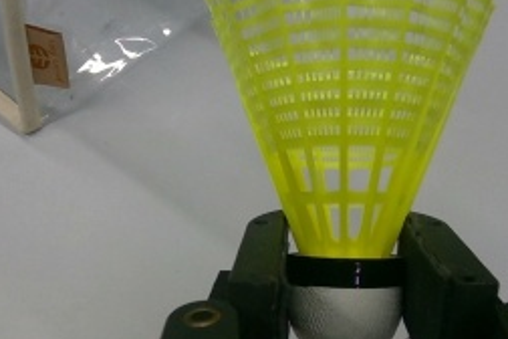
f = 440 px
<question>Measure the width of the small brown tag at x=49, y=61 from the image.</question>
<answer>approx. 18 mm</answer>
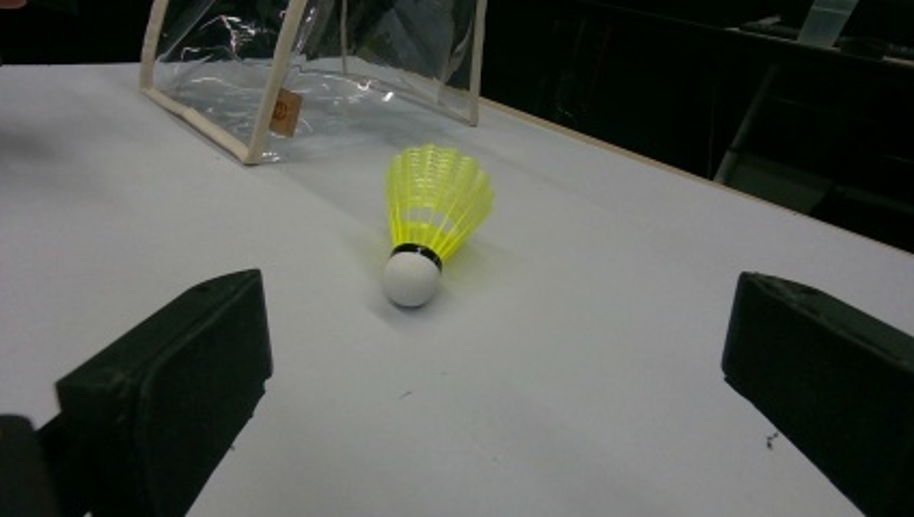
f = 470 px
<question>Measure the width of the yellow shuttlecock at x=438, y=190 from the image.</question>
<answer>approx. 45 mm</answer>
